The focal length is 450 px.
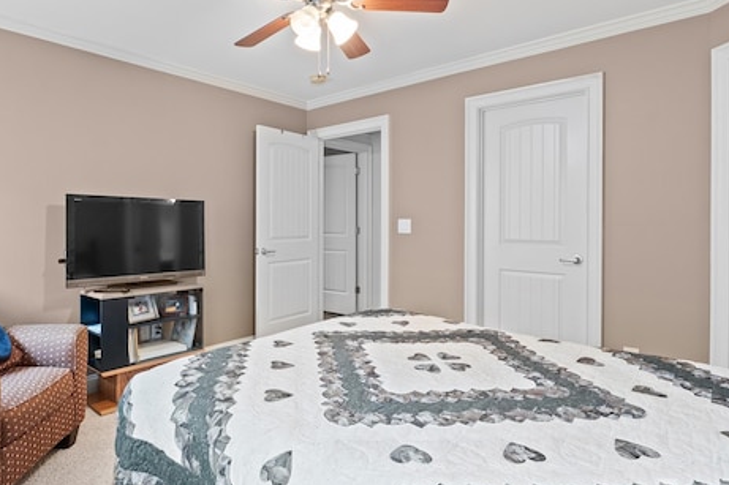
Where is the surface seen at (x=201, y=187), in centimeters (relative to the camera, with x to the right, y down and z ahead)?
(-136, -46, 355)

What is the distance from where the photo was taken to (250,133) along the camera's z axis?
3.92 m

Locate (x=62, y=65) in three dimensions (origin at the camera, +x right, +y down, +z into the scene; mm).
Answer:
(-1982, -1161, 2695)

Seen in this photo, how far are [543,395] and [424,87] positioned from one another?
2.89 m

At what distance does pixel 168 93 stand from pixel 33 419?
2.44 meters

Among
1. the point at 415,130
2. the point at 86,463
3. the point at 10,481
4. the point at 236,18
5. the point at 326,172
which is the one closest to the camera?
the point at 10,481

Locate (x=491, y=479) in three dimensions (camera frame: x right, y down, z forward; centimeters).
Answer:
(24, 46, 91)

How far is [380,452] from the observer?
987 mm

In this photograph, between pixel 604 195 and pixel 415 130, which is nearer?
pixel 604 195

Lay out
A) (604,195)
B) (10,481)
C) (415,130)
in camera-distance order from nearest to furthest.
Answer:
(10,481)
(604,195)
(415,130)

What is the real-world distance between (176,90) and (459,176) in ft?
7.57

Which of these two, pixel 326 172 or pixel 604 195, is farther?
pixel 326 172

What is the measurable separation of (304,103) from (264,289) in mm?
1905

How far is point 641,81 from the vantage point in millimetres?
2876

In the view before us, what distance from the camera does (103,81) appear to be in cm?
290

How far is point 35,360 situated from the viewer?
7.09ft

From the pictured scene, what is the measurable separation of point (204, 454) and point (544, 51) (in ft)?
10.5

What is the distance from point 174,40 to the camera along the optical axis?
2845 mm

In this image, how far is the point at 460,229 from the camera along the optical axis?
3.53 metres

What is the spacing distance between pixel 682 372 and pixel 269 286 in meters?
2.97

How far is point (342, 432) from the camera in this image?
3.50 feet

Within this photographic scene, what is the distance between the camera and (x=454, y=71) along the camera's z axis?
11.5 feet

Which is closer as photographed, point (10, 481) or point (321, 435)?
point (321, 435)
